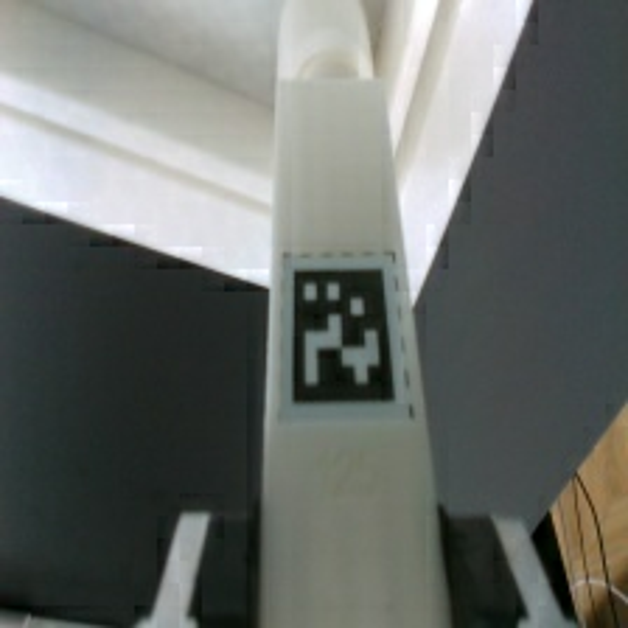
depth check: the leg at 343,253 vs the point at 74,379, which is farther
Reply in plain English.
The point at 74,379 sits farther back.
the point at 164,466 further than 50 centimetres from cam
no
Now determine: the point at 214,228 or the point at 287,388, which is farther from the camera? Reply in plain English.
The point at 214,228, by depth.
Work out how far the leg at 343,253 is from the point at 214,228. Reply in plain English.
I'd say 8.9 centimetres.
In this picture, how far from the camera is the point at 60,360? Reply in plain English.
Around 23.3 centimetres.
